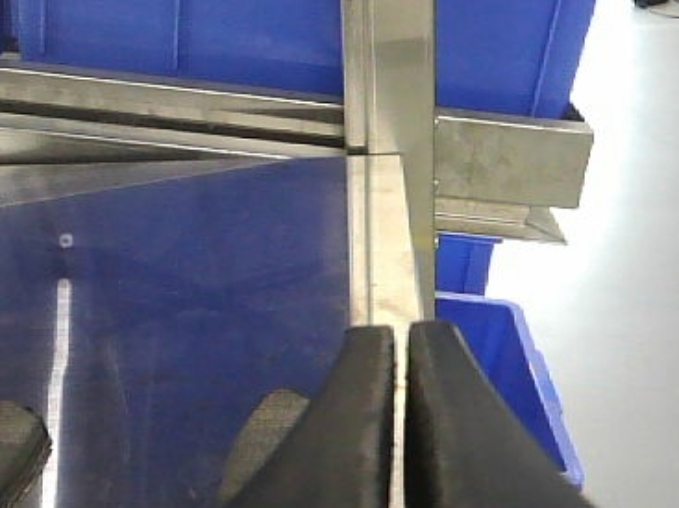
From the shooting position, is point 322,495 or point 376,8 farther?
point 376,8

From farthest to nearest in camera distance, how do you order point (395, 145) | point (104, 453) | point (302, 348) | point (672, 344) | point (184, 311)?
point (672, 344) > point (395, 145) > point (184, 311) > point (302, 348) > point (104, 453)

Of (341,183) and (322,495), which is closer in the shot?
(322,495)

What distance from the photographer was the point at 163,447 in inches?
14.86

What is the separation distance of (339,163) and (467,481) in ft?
1.844

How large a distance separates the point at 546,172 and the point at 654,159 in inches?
88.61

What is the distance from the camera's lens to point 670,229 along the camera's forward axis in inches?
93.03

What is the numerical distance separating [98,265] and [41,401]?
122mm

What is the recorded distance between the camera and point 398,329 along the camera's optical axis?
446 mm

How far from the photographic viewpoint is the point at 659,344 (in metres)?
1.903

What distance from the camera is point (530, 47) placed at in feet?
2.323

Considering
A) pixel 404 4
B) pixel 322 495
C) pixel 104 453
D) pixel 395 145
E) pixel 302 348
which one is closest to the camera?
pixel 322 495

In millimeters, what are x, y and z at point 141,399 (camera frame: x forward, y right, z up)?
(405, -84, -62)

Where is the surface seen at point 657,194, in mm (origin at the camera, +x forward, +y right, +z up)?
(2561, 911, 168)

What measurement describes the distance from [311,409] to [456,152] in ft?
2.042

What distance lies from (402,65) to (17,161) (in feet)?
0.918

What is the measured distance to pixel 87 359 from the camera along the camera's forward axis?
434 mm

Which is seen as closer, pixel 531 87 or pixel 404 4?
pixel 404 4

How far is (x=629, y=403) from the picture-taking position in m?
1.738

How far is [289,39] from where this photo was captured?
704mm

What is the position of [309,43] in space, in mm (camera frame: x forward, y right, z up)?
(704, -24, 165)

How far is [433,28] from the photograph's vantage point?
606 millimetres

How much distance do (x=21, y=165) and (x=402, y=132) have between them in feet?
0.885
